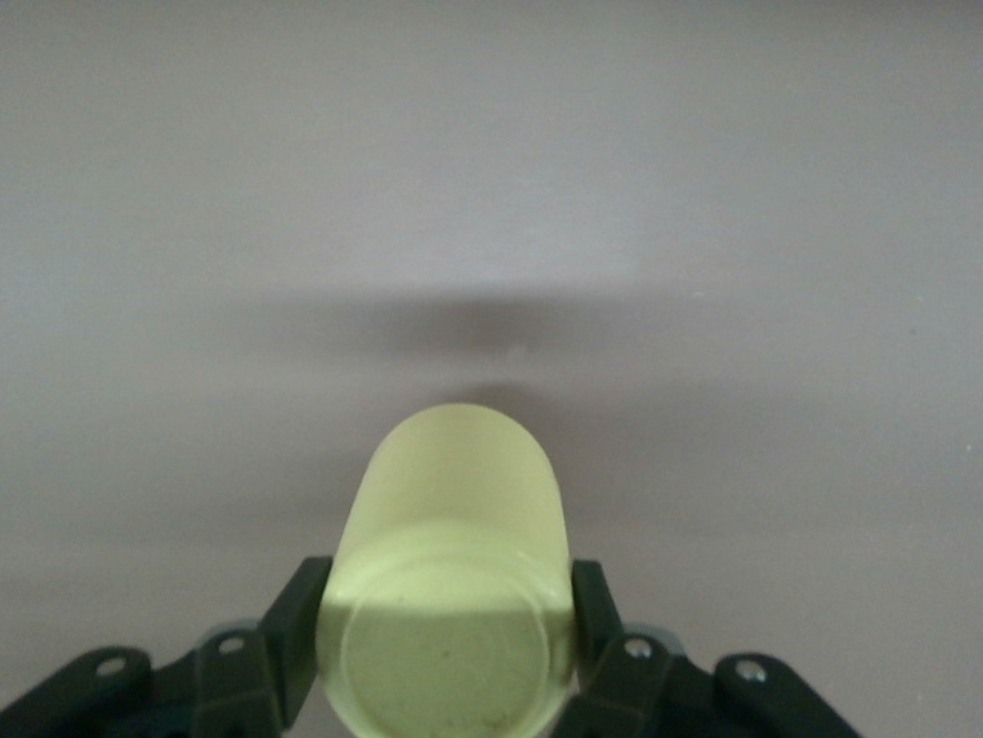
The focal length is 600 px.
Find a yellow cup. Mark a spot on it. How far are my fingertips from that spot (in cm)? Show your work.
Where the fingertips would meet: pixel (456, 588), depth: about 16.4 cm
Yellow cup: pixel (446, 623), depth: about 12.5 cm
Ahead = object depth - fingertip depth = 12.5 - 16.4 = -3.9 cm
Right of the fingertips: about 0.0 cm
Down from the fingertips: about -0.7 cm
Distance = sqrt(ahead^2 + right^2 + down^2) = sqrt((-3.9)^2 + 0.0^2 + (-0.7)^2) = 4.0 cm
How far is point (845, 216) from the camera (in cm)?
28.9
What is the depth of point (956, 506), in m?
0.309
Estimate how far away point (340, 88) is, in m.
0.281
